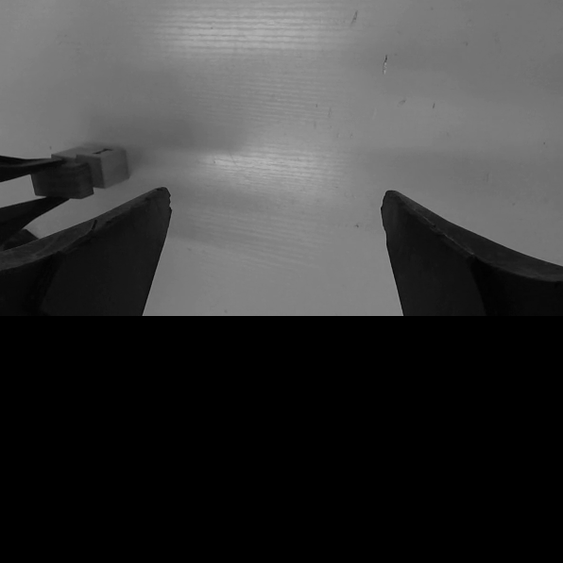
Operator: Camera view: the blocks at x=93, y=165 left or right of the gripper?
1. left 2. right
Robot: 1. left
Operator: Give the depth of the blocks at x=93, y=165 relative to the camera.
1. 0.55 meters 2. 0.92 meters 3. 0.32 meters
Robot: 3. 0.32 meters
